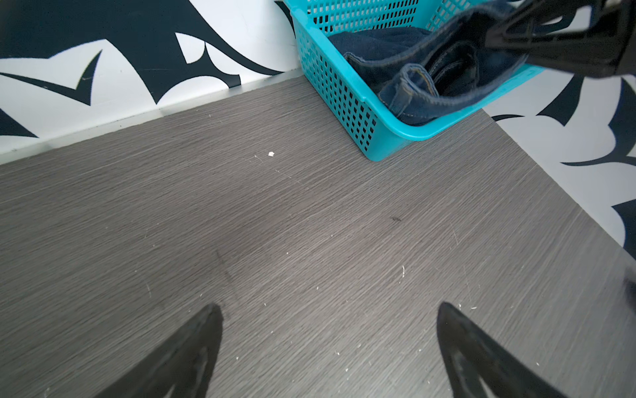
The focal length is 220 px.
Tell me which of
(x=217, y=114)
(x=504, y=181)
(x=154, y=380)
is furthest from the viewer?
(x=504, y=181)

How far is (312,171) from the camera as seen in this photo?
0.298 metres

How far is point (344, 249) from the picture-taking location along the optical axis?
0.260 meters

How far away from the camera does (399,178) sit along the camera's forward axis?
0.320 meters

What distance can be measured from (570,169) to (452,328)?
1.657 feet

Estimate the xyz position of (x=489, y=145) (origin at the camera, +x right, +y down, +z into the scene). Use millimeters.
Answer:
(292, -77, 392)

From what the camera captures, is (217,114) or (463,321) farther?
(217,114)

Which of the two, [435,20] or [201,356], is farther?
[435,20]

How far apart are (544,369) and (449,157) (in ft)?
0.869

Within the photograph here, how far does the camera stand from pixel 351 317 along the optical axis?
23.0 centimetres

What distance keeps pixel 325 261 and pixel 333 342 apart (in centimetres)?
7.3

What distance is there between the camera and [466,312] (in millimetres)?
255

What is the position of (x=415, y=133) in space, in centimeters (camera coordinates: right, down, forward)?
(8.8, -5.2, 21.3)

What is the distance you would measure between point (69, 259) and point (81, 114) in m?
0.171

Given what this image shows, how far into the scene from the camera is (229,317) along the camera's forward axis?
0.688 ft

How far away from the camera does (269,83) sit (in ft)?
1.172

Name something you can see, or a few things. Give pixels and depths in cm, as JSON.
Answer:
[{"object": "table", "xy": [310, 241], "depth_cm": 25.7}]

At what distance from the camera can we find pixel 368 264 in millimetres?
257
